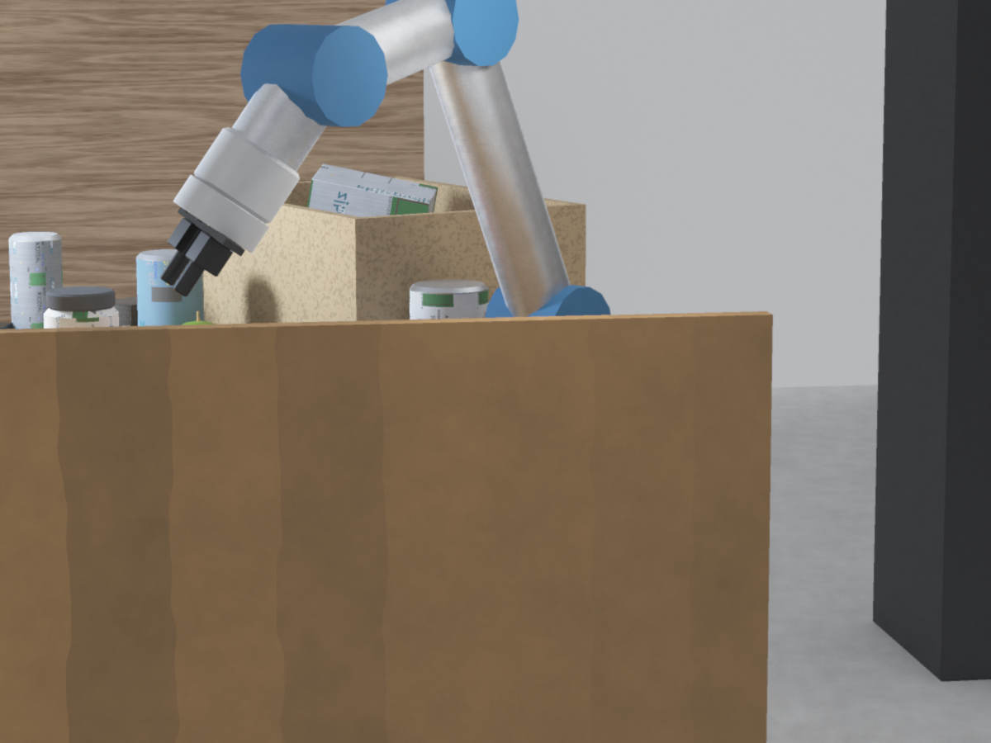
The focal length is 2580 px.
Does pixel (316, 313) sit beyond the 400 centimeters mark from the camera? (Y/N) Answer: N
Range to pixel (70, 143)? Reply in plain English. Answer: That's 401 centimeters.
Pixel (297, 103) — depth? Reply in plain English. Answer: Estimated at 195 centimeters.
